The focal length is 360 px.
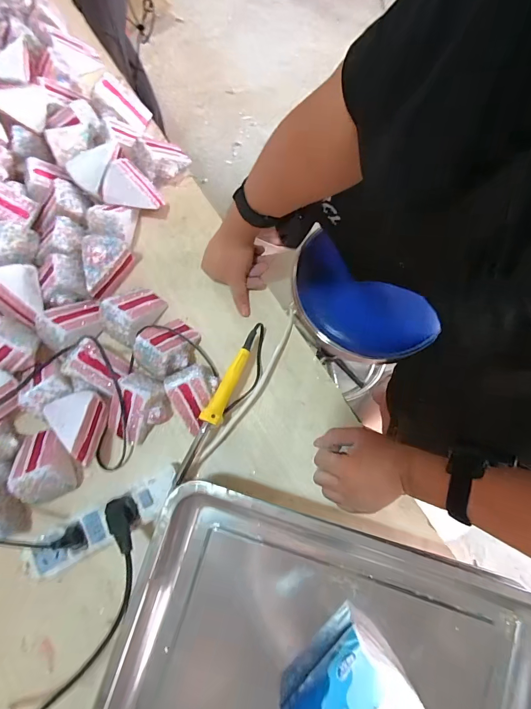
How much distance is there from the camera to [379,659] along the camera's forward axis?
356 millimetres

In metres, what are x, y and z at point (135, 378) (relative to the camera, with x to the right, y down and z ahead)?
(-0.172, 0.031, 0.477)

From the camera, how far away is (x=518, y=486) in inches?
14.37

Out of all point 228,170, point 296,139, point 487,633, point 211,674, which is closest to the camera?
point 296,139

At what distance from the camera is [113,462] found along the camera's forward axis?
48.2 cm

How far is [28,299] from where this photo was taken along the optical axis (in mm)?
502

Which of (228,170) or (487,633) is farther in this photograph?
(228,170)

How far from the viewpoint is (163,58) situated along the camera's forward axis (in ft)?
5.413

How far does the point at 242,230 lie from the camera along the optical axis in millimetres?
503

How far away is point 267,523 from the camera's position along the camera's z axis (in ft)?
1.416

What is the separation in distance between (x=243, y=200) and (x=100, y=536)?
0.440 meters

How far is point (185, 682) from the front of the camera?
0.455 meters

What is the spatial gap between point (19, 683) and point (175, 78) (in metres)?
2.046

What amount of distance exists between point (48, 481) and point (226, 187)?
1339 mm

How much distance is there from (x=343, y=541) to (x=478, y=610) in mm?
161

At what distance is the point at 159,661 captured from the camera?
18.20 inches

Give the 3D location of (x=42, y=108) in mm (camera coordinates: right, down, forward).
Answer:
(-365, -402, 589)

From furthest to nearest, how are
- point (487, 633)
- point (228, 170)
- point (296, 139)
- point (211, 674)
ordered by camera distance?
1. point (228, 170)
2. point (211, 674)
3. point (487, 633)
4. point (296, 139)

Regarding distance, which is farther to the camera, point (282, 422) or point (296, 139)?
point (282, 422)

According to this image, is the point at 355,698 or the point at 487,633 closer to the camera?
the point at 355,698

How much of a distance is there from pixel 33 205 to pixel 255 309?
0.370 meters

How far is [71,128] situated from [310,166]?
0.445 metres

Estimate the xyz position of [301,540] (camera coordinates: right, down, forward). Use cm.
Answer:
(4.3, 22.0, 42.6)
